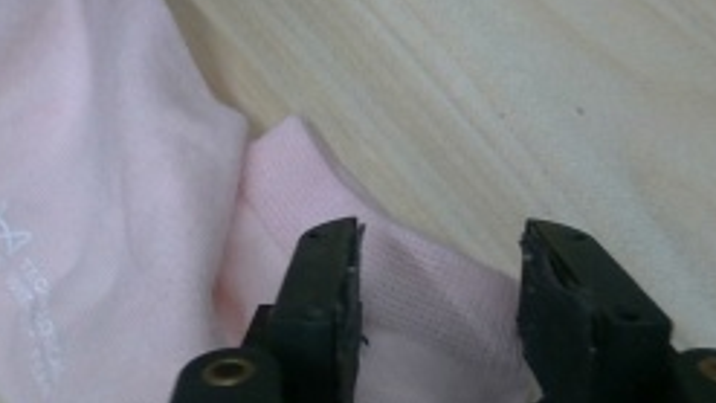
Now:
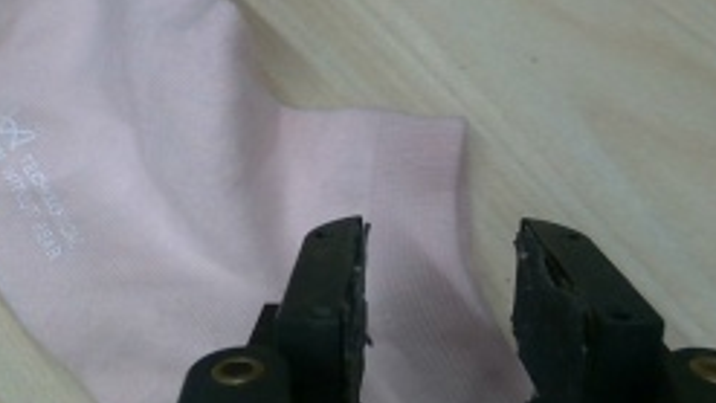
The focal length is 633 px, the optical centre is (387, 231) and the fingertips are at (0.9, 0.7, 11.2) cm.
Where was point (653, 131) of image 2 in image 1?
[706, 199]
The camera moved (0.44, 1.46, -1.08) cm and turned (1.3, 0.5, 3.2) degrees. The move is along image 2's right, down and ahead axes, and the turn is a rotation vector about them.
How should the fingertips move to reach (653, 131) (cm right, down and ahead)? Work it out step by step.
Match in image 1: (706, 199)
Lens distortion: small
With the camera's turn undone = (706, 199) rotated by (-1.3, -0.5, -3.2) degrees = (697, 196)
Shift in y = 196 - 131 = 65 px
Pixels from centre = 196 - 231 = -35 px
Depth = (focal length * move down - pixels from centre * move ahead) / shift = (633 * 1.46 - (-35) * (-1.08)) / 65 = (924.18 - 37.8) / 65 = 886.38 / 65 = 13.6 cm
Right of the camera = (x - centre x) * depth / focal length = (653 - 387) * 13.6 / 633 = 5.7 cm
Down from the camera = (y - centre y) * depth / focal length = (131 - 231) * 13.6 / 633 = -2.1 cm
From the fingertips = (right, down, depth) - fingertips = (5.7, -2.1, 13.6) - (0.9, 0.7, 11.2) = (4.8, -2.8, 2.4) cm
Would the fingertips close on that exact spot? no
